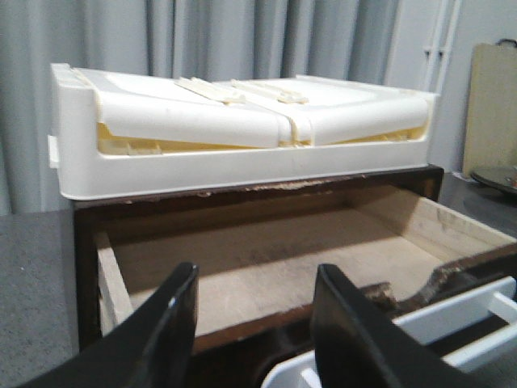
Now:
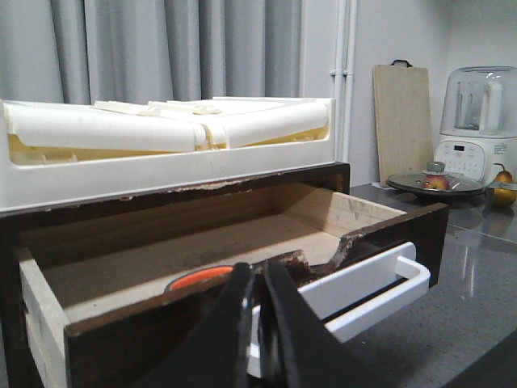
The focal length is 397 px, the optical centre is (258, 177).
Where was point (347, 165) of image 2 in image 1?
[441, 170]
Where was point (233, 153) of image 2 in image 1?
[316, 152]
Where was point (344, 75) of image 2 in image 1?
[440, 53]
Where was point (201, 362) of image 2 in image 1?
on the gripper
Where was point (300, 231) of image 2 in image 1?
[376, 234]
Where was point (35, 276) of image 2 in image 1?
[111, 270]
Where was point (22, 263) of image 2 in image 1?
[100, 252]
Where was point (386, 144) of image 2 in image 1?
[477, 132]
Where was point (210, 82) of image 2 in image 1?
[293, 54]
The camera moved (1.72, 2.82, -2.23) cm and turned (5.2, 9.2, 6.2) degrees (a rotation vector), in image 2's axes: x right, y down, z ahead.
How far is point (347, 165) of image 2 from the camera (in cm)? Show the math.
Same point in image 1: (441, 170)
Lens distortion: small
Without the rotation = (441, 170) rotated by (-5.2, -9.2, -6.2) degrees = (369, 190)
Shift in y = 190 − 165 = 25 px
Pixels from centre = 190 − 177 = 13 px
Depth = (focal length × move down − pixels from centre × move ahead) ÷ shift = (397 × 2.82 − 13 × (-2.23)) ÷ 25 = (1119.54 − (-28.99)) ÷ 25 = 1148.53 ÷ 25 = 45.9 cm
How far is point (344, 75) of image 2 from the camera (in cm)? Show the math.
Same point in image 1: (440, 53)
Lens distortion: small
Without the rotation = (440, 53) rotated by (-5.2, -9.2, -6.2) degrees = (353, 83)
Shift in x = 353 − 344 = 9 px, too small to triangulate
Depth by eye ≈ 116.8 cm
